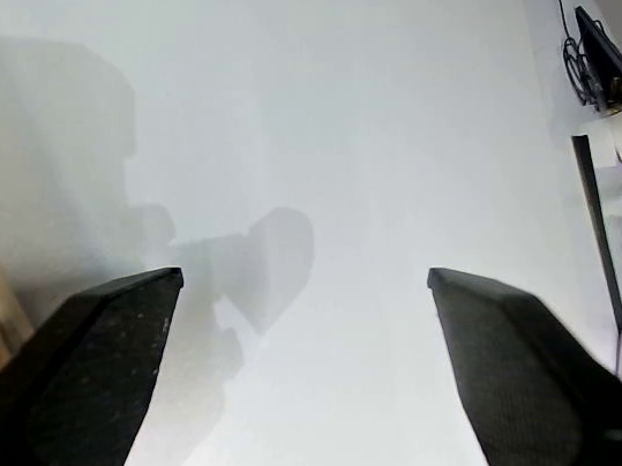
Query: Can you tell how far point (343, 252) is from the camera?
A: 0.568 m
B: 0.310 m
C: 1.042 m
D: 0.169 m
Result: D: 0.169 m
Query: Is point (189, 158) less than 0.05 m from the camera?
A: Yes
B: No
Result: B: No
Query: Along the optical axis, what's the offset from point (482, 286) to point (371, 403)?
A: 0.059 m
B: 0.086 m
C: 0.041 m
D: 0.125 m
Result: B: 0.086 m
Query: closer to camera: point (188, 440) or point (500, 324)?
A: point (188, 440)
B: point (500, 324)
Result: B: point (500, 324)
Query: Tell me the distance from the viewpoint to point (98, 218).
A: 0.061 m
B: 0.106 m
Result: B: 0.106 m
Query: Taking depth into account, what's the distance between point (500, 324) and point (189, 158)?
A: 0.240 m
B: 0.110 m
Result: B: 0.110 m
